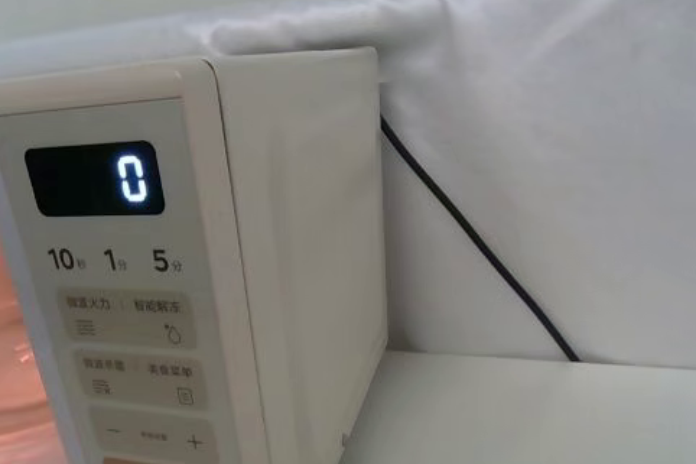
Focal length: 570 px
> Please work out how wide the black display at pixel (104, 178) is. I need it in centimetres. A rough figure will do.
Around 2 centimeters, I'd say.
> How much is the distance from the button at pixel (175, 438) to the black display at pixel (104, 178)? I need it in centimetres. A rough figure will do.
Approximately 10 centimeters.
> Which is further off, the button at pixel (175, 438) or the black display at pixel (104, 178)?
That's the button.
